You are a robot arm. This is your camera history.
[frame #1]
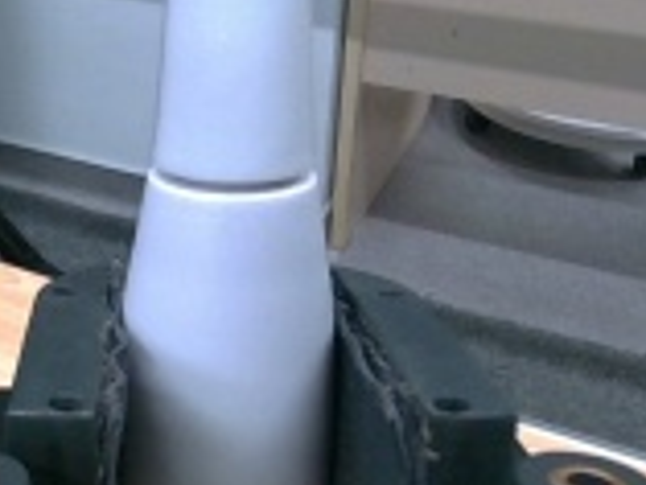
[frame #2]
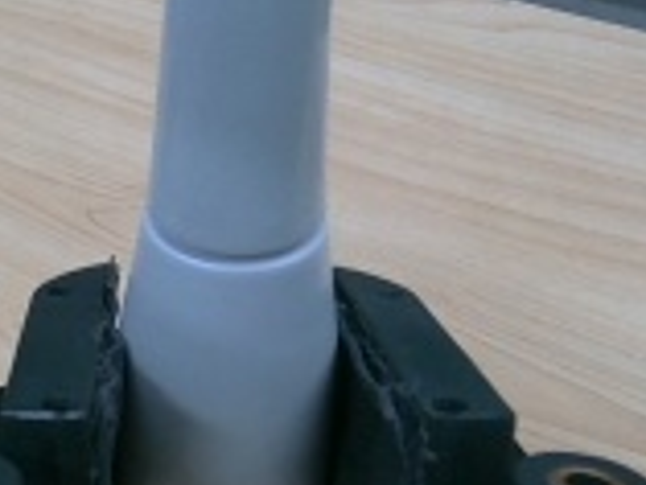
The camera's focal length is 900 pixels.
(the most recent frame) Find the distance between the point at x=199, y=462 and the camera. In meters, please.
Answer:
It's about 0.09m away.
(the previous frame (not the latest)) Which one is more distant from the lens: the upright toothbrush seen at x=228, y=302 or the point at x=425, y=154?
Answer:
My answer is the point at x=425, y=154.
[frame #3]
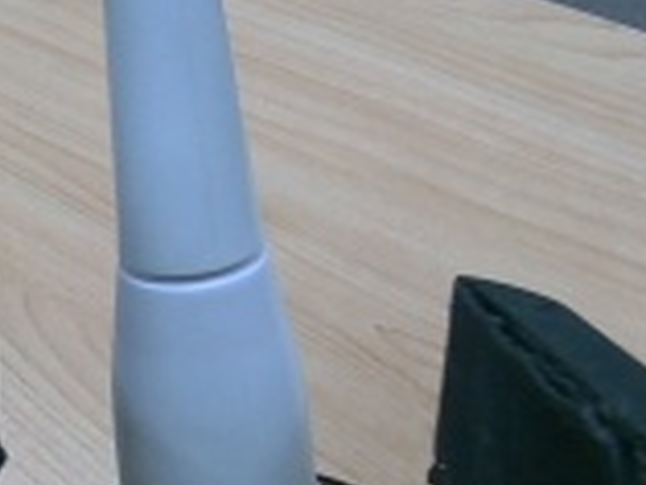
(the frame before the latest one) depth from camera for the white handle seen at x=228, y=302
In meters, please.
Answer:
0.08m, roughly.
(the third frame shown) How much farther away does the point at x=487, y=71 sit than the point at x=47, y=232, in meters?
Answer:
I'd say 0.08m.
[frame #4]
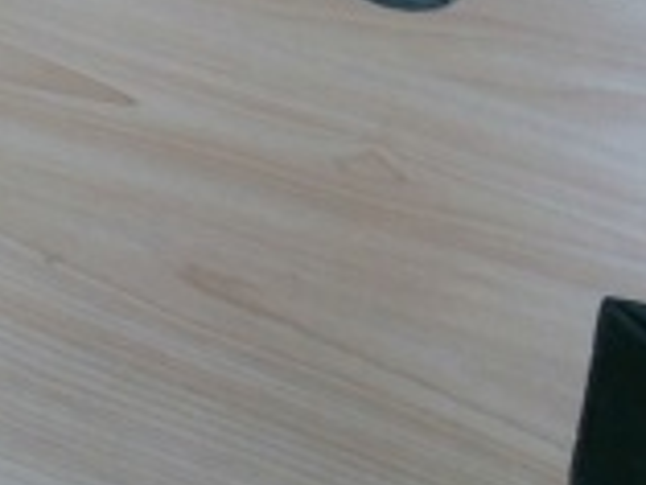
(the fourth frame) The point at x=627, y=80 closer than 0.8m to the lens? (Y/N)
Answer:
Y
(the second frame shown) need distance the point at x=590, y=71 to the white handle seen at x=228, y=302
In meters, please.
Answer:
Estimated: 0.30m.
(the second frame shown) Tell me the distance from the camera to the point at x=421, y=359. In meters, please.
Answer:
It's about 0.09m away.
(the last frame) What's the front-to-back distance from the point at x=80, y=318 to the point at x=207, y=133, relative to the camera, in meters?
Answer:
Around 0.05m deeper.
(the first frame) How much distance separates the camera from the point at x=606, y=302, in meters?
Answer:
Around 1.48m.
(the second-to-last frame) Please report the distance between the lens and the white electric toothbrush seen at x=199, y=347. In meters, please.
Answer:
Roughly 0.08m.
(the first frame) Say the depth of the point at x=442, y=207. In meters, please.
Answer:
Its depth is about 1.69m.
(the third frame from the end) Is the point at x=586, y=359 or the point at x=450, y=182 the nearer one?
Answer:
The point at x=586, y=359 is closest.
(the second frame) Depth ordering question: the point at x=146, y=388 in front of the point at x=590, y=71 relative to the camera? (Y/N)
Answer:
Y
